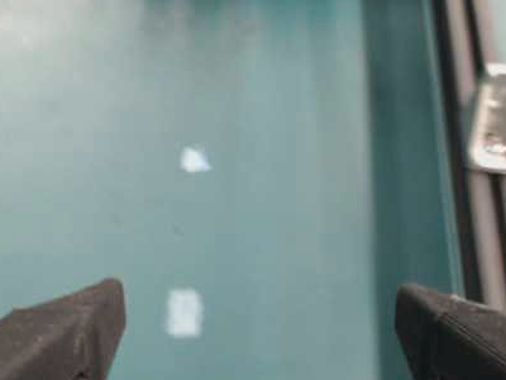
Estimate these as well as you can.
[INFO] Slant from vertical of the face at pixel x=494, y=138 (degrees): 83
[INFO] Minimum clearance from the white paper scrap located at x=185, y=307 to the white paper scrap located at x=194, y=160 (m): 0.056
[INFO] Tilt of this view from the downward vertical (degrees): 38
